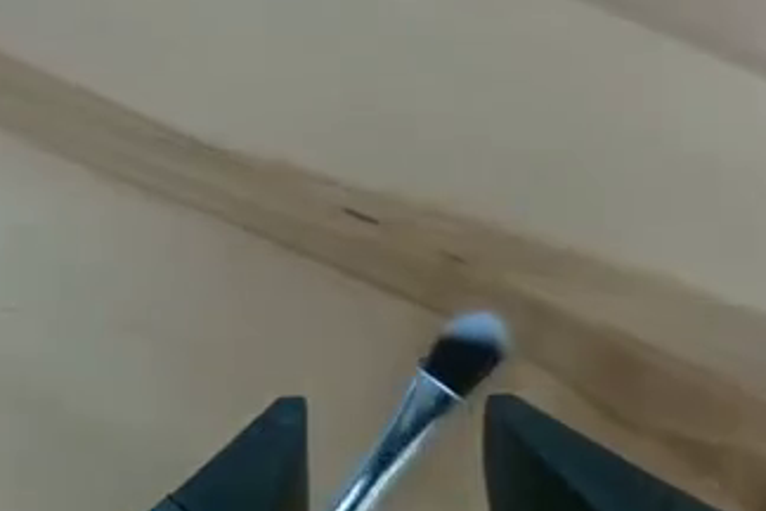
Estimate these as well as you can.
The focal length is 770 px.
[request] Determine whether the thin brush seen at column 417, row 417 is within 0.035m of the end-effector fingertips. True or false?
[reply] true
